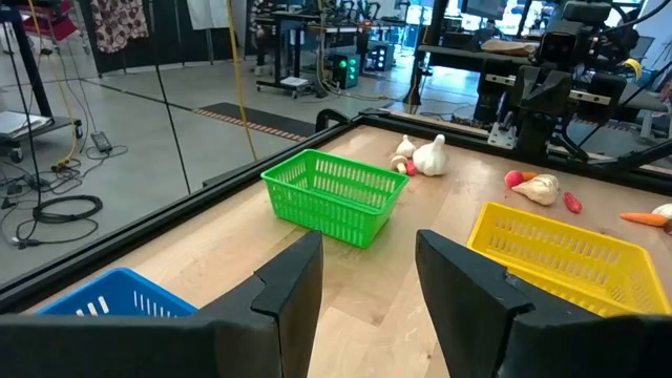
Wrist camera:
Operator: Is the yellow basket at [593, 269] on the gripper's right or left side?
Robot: right
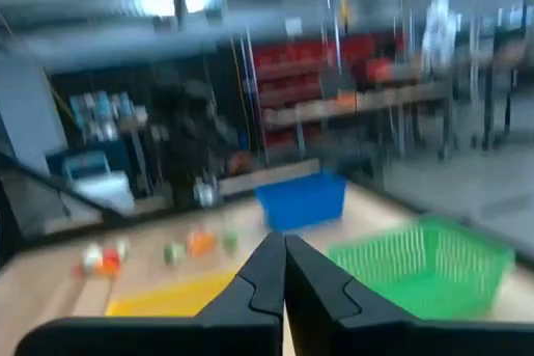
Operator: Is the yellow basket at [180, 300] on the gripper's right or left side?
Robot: left
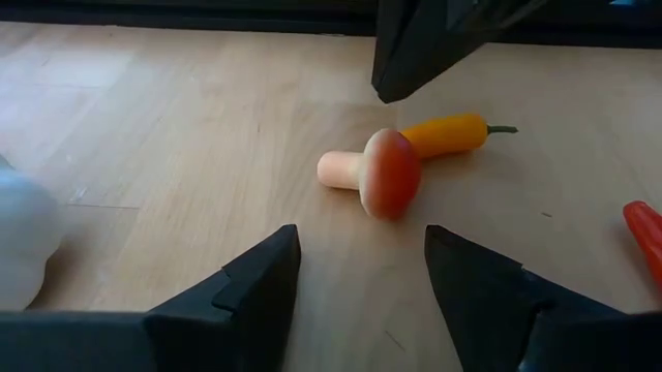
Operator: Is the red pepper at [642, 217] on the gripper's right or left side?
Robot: right
